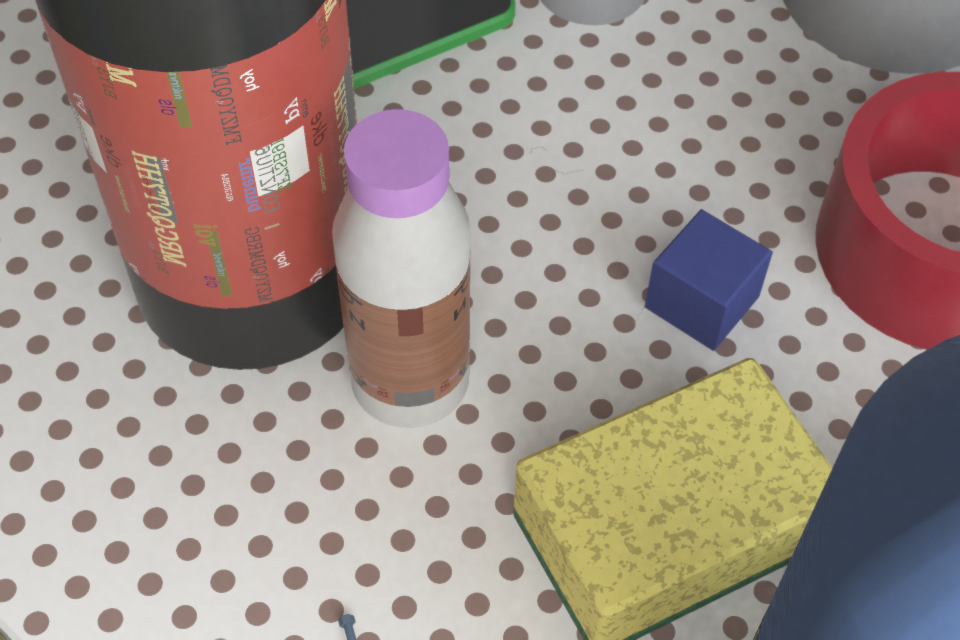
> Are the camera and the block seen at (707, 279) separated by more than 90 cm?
no
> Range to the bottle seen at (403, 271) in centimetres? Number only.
43
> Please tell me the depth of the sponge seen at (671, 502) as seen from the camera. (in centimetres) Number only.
45
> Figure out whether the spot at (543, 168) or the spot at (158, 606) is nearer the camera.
spot at (158, 606)
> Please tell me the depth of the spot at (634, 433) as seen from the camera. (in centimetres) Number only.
47
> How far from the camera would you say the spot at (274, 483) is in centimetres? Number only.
50
